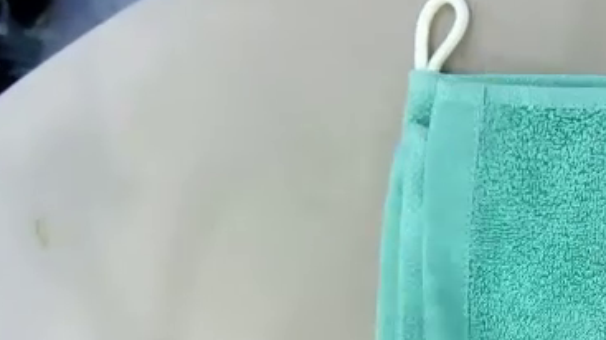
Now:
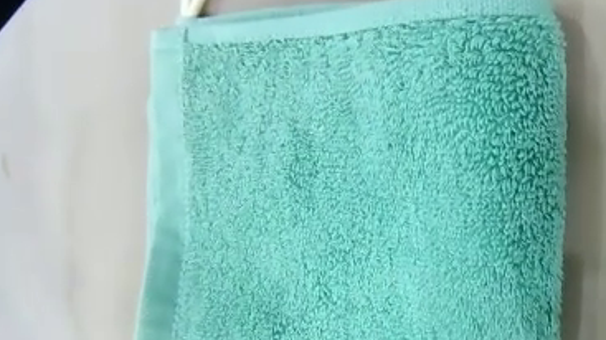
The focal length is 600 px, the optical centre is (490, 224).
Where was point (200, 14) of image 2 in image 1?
[442, 70]
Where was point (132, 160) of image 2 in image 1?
[305, 236]
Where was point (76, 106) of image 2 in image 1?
[193, 167]
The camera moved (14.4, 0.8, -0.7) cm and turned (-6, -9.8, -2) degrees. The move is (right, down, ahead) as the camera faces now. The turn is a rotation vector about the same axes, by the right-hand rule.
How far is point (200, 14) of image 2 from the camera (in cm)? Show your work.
Match in image 1: (442, 70)
Lens distortion: too large to triangulate
Estimated depth: about 22.1 cm
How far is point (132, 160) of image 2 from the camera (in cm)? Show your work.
Match in image 1: (305, 236)
Lens distortion: too large to triangulate
Estimated depth: about 26.3 cm
